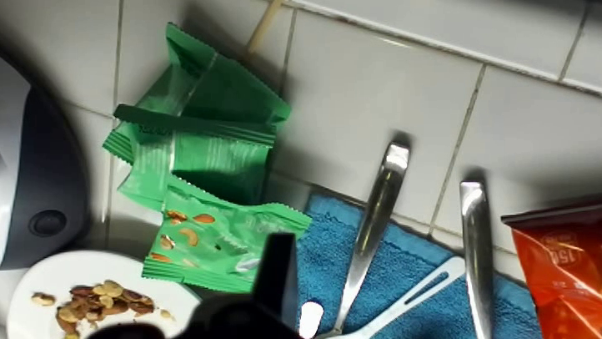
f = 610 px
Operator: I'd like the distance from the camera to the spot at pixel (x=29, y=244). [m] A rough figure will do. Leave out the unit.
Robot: 0.44
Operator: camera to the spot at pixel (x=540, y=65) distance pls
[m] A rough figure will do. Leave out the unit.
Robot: 0.31
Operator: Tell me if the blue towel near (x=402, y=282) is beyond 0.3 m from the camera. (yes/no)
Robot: Yes
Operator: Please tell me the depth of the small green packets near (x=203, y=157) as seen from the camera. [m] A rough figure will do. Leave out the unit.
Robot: 0.35
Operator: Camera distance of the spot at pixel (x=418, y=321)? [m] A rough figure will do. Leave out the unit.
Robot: 0.39
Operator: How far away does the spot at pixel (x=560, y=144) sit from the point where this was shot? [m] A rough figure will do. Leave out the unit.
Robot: 0.32
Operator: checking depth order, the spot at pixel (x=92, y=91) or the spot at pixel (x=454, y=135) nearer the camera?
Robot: spot at pixel (x=454, y=135)
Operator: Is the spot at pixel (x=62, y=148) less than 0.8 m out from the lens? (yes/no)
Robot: Yes
